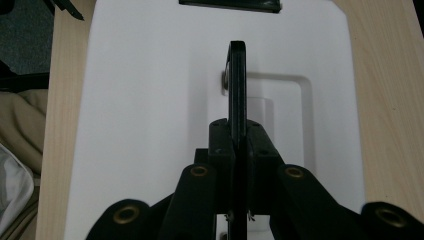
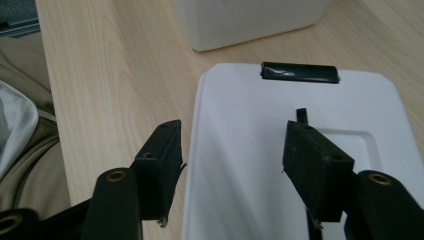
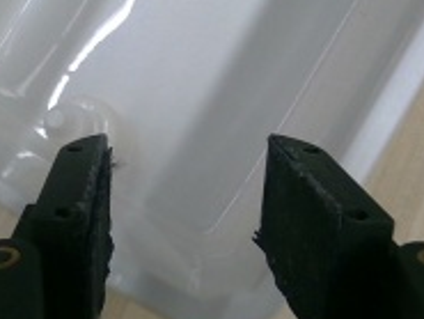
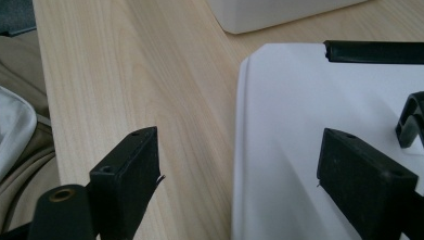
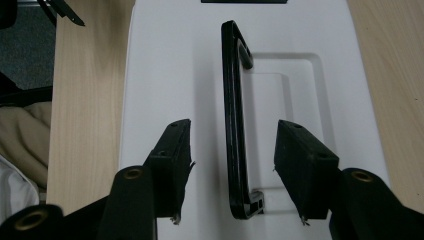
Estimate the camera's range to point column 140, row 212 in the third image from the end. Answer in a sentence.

Point column 140, row 212 in the third image from the end has a depth from the camera of 24.7 cm.

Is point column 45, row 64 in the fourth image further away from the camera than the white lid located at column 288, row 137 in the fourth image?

Yes.

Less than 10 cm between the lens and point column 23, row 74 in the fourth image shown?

No.

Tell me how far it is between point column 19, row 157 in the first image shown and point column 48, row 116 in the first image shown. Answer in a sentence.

The straight-line distance between point column 19, row 157 in the first image shown and point column 48, row 116 in the first image shown is 13.0 cm.

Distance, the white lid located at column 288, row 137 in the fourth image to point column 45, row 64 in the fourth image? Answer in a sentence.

The distance separating the white lid located at column 288, row 137 in the fourth image and point column 45, row 64 in the fourth image is roughly 19.8 cm.

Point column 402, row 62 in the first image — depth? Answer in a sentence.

The camera is separated from point column 402, row 62 in the first image by 35.4 cm.

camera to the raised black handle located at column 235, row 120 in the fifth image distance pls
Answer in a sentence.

Measured from the camera, the raised black handle located at column 235, row 120 in the fifth image is 10.8 cm away.

